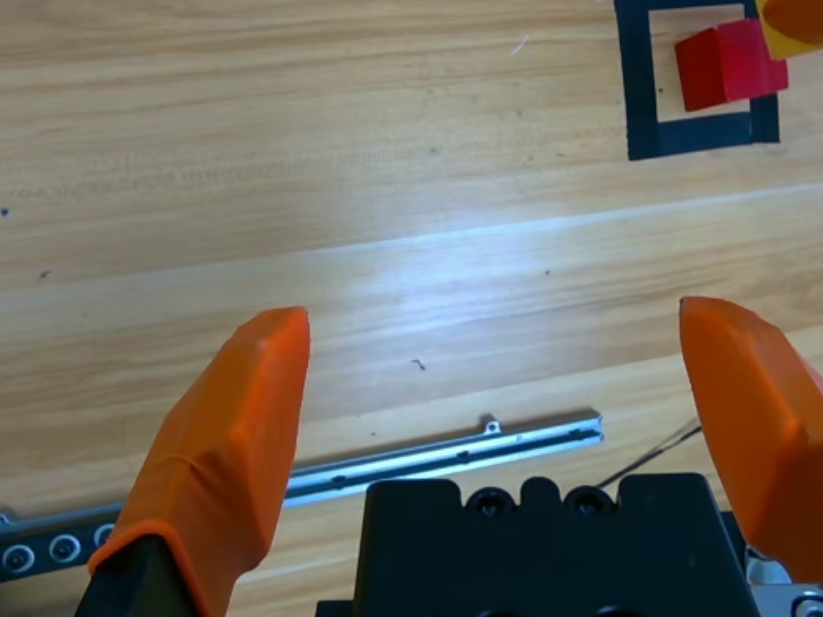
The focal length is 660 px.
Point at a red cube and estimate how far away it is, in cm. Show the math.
Location: (725, 64)
Opposite edges: (723, 26), (738, 99)
Size in the image = sqrt((738 - 723)^2 + (99 - 26)^2) = 75 px
Actual size ≈ 3.8 cm
Distance from the camera = focal length * actual size / size in the image = 660 * 3.8 / 75 = 33.4 cm
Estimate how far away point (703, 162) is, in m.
0.388
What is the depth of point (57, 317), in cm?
32.0
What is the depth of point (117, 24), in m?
0.312
